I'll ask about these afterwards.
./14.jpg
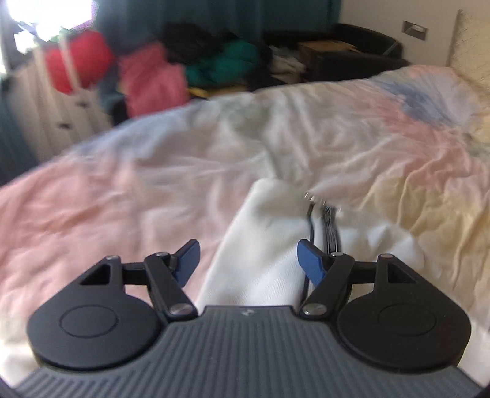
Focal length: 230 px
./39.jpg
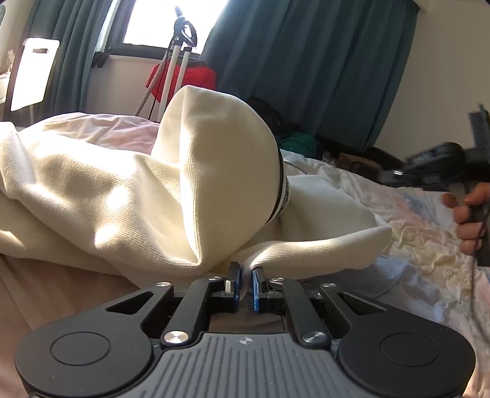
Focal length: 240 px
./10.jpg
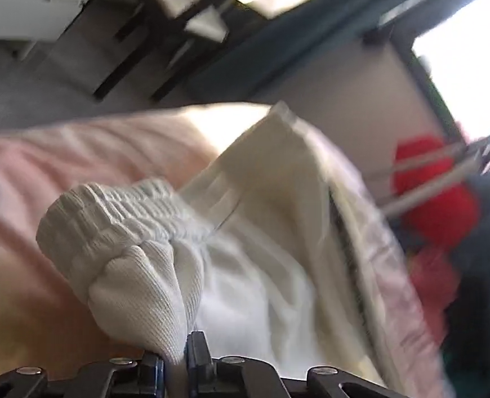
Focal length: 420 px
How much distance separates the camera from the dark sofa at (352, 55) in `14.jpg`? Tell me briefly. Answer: I'd estimate 0.751 m.
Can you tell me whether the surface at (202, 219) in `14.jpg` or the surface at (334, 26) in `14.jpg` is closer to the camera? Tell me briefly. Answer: It looks like the surface at (202, 219) in `14.jpg` is nearer.
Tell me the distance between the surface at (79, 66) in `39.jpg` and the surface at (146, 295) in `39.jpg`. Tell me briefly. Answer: About 1.744 m, straight-line.
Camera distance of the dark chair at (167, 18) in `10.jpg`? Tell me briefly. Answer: About 1.174 m from the camera.
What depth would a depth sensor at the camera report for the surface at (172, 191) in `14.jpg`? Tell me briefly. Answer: Estimated at 0.267 m.
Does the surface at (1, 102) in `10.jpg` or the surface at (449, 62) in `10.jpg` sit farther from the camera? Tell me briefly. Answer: Farther: the surface at (449, 62) in `10.jpg`
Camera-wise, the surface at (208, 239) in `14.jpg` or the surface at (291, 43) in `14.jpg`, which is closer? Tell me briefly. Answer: The surface at (208, 239) in `14.jpg` is the nearer one.
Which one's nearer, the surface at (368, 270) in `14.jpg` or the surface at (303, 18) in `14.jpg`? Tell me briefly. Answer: That's the surface at (368, 270) in `14.jpg`.
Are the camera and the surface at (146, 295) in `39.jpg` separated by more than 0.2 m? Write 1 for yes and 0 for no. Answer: 0
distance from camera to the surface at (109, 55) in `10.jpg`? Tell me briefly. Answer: The surface at (109, 55) in `10.jpg` sits about 1.545 m away.
